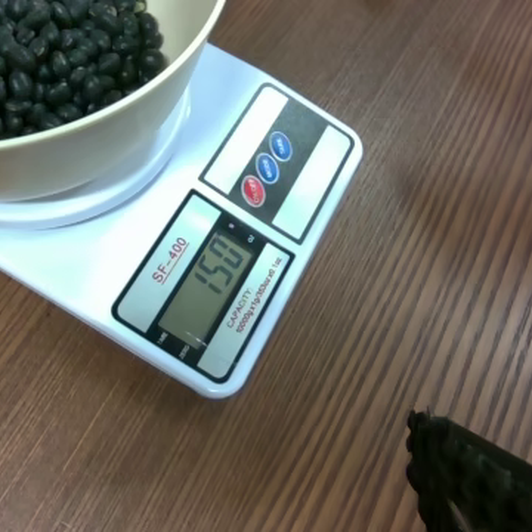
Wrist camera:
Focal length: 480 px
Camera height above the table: 21.7 centimetres.
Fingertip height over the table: 11.7 centimetres.
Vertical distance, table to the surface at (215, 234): 2.1 centimetres.
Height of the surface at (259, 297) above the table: 1.7 centimetres.
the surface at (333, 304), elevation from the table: 0.0 centimetres.
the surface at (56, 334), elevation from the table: 0.0 centimetres.
